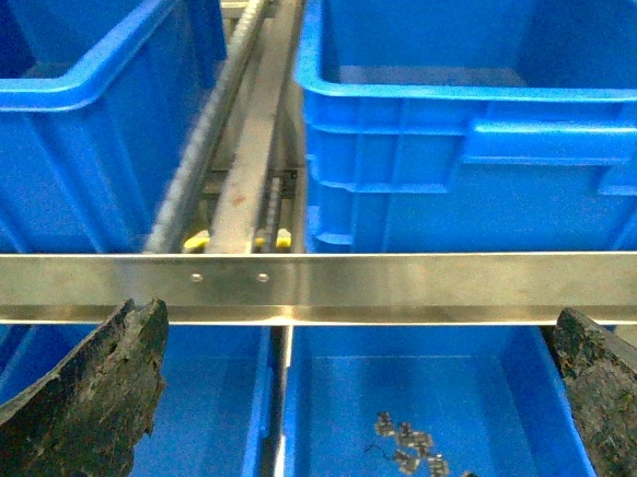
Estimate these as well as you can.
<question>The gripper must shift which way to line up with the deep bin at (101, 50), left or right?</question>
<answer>left</answer>
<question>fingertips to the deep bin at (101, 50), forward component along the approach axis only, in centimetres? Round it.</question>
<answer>25</answer>
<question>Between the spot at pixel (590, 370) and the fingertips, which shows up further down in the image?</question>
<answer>the spot at pixel (590, 370)</answer>
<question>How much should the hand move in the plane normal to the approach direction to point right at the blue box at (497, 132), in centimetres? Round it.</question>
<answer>10 right; 2 down</answer>
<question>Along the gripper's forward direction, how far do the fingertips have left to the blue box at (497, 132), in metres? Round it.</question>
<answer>0.20</answer>
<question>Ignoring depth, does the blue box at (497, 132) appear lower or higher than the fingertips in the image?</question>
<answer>higher</answer>
